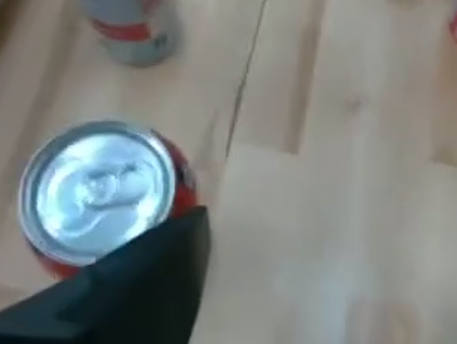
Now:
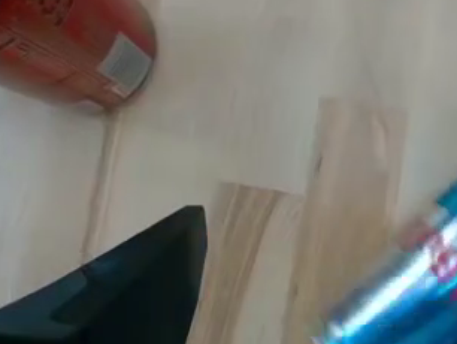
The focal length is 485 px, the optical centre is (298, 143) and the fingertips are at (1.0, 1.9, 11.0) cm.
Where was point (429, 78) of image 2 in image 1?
[434, 282]
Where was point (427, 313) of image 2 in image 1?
out of view
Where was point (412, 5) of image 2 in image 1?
[417, 220]
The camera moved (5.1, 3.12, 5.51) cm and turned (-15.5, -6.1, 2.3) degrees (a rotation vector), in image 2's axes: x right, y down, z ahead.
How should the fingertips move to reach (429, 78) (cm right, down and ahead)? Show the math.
Same point in image 1: (434, 282)
Lens distortion: small
Corrected for the turn = (434, 282) rotated by (15.5, 6.1, -2.3) degrees = (488, 143)
Parallax in y = 143 - 78 = 65 px
Pixels from centre = 143 - 143 = 0 px
Depth = (focal length * move down - pixels from centre * move ahead) / parallax = (485 * 3.12 - 0 * 5.51) / 65 = (1513.2 - 0) / 65 = 1513.2 / 65 = 23.3 cm
Right of the camera = (x - centre x) * depth / focal length = (429 - 298) * 23.3 / 485 = 6.3 cm
Down from the camera = (y - centre y) * depth / focal length = (78 - 143) * 23.3 / 485 = -3.1 cm
Offset = (right, down, depth) - fingertips = (6.3, -3.1, 23.3) - (1.0, 1.9, 11.0) = (5.3, -5.0, 12.3) cm
Would closing now pinch that exact spot? no
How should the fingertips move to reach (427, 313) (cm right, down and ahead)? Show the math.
Same point in image 1: out of view, so can't triangulate
Depth by eye ~ 16.8 cm
Right of the camera = (x - centre x) * depth / focal length = (427 - 298) * 16.8 / 485 = 4.5 cm
Down from the camera = (y - centre y) * depth / focal length = (313 - 143) * 16.8 / 485 = 5.9 cm
Offset = (right, down, depth) - fingertips = (4.5, 5.9, 16.8) - (1.0, 1.9, 11.0) = (3.5, 4.0, 5.8) cm
Would closing now pinch that exact spot? no
